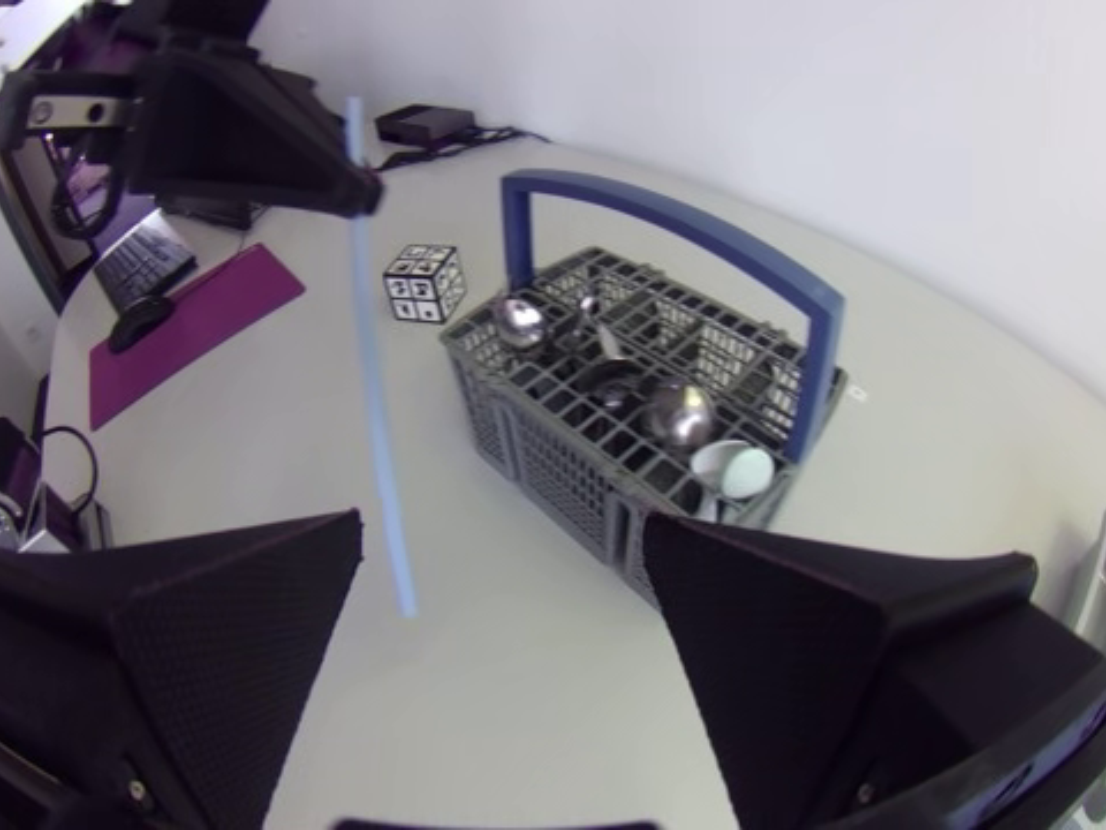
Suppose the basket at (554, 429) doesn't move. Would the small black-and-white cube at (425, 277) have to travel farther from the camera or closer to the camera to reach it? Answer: closer
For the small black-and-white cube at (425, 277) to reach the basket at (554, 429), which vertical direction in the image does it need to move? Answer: down
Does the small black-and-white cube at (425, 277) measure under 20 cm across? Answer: yes
